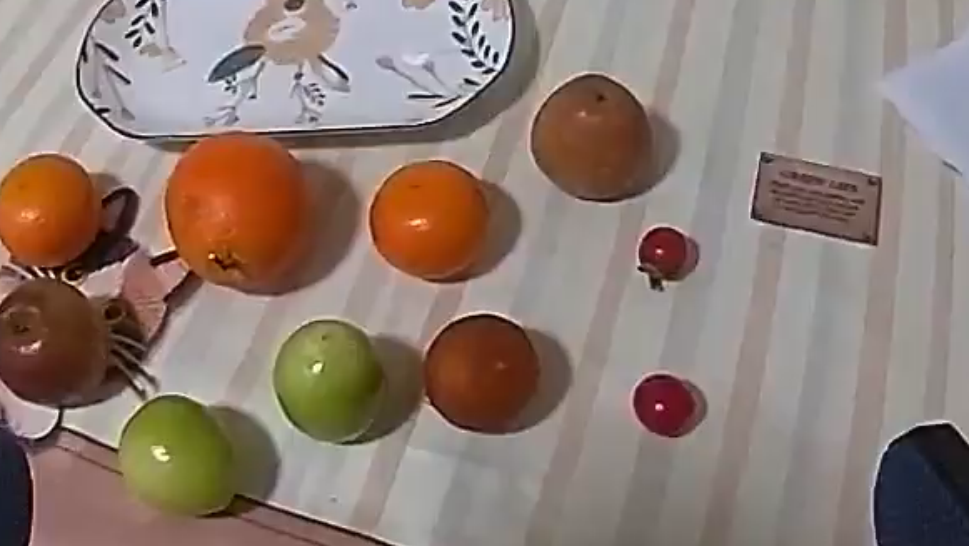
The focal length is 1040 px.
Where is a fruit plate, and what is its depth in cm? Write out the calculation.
Location: (339, 39)
Edges: (79, 57), (513, 31)
Apparent size = √((513 − 79)² + (57 − 31)²) = 435 px
True size ≈ 27.9 cm
Distance = focal length × true size / apparent size = 1040 × 27.9 / 435 = 66.7 cm
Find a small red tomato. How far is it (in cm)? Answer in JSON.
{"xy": [664, 401], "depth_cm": 47.5}
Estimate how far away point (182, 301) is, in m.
0.55
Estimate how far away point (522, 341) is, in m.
0.47
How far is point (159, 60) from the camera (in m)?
0.65
